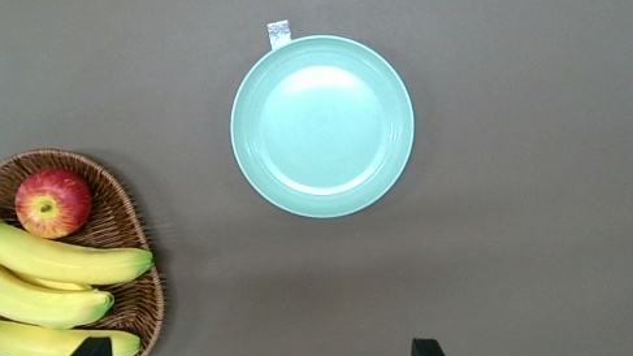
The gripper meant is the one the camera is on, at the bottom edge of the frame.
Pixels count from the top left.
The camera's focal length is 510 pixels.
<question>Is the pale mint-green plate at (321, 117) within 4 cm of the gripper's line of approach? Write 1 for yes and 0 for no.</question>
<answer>0</answer>
